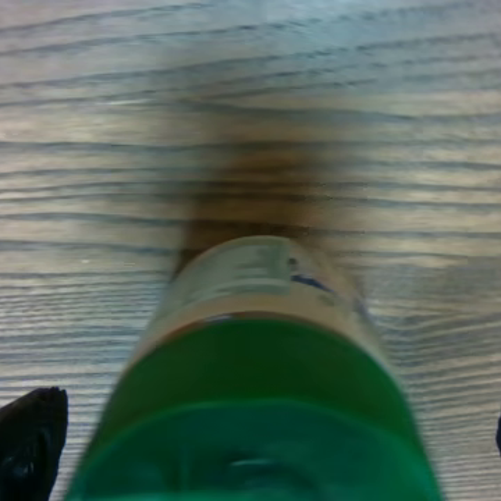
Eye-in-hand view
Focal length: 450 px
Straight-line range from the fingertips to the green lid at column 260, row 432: 3.2 centimetres.
